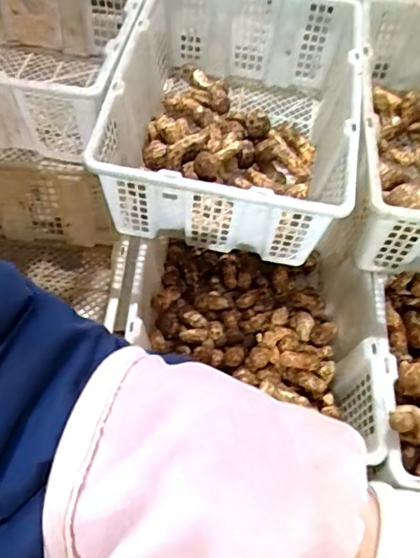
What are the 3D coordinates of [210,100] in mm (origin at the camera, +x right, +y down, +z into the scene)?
(-1, -320, 963)

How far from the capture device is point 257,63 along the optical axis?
3.382 feet

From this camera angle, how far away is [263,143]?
2.889 ft

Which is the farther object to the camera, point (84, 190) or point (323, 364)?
point (84, 190)

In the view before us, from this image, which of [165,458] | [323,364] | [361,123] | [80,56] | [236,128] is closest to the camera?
[165,458]

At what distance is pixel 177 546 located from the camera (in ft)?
0.67

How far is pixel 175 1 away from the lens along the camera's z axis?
3.103 feet

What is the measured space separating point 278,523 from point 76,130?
2.615ft

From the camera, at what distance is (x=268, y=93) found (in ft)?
3.39

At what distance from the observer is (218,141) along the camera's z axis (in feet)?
2.94

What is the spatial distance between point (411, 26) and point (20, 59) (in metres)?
0.75

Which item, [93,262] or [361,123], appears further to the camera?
[93,262]

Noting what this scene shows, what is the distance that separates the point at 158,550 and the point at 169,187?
0.54 meters

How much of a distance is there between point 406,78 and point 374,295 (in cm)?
48.6

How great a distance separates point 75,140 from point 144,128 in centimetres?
12.0

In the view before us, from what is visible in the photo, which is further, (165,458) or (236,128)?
(236,128)

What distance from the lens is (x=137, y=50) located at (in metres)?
0.85

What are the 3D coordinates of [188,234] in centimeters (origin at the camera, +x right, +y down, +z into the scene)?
(-3.2, -6.7, 80.5)

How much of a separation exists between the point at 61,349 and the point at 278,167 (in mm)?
703

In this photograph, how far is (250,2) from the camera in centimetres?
96.4

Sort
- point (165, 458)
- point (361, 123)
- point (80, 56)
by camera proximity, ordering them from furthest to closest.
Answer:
point (80, 56) → point (361, 123) → point (165, 458)

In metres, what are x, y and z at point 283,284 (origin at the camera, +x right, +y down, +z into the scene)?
(0.128, 0.011, 0.943)

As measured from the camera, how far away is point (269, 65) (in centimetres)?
102.5
